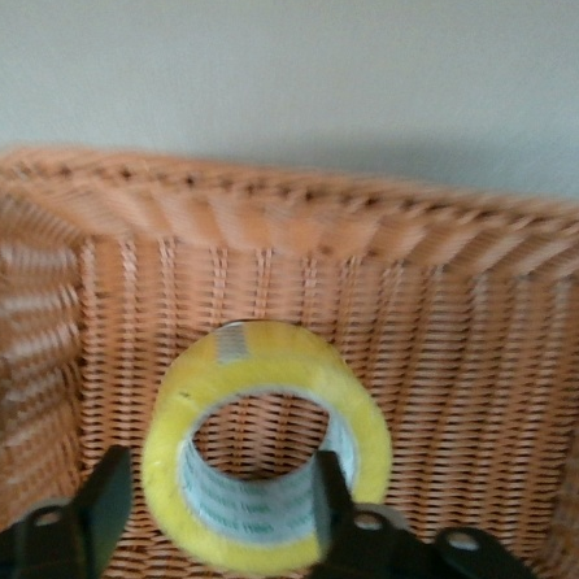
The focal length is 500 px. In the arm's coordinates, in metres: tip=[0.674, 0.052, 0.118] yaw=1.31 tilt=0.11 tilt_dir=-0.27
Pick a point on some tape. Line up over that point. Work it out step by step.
Tape: pixel (268, 388)
Going straight down, the gripper lands at: (234, 372)
Offset right in the picture ≈ 0.017 m
Offset up in the picture ≈ 0.015 m, after correcting for the viewing angle (in raw pixels, the point is below the landing spot)
Picture right, in the arm's axes = (cos(yaw), sin(yaw)) = (cos(1.31), sin(1.31)) = (0.258, 0.966)
Picture up, in the arm's axes = (-sin(yaw), cos(yaw)) = (-0.966, 0.258)
Move = offset right * picture right + offset up * picture up = 0.017 * (0.258, 0.966) + 0.015 * (-0.966, 0.258) = (-0.010, 0.020) m
Target = tip + move = (0.674, 0.052) + (-0.010, 0.020) = (0.664, 0.072) m
Length of the move = sqrt((-0.010)^2 + 0.020^2) = 0.022 m
Lined up to begin with (within 0.02 m)? 0.022 >= 0.02, so no
